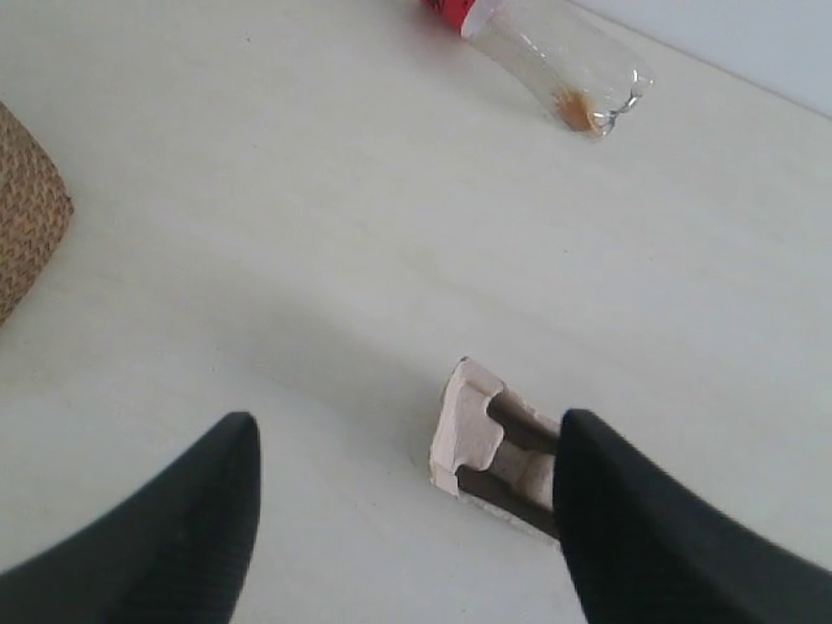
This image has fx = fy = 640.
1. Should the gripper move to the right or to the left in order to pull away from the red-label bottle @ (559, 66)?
left
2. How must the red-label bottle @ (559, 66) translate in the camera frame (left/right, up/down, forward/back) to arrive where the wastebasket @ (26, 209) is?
303 mm to the left; 118 mm down; 131 mm back
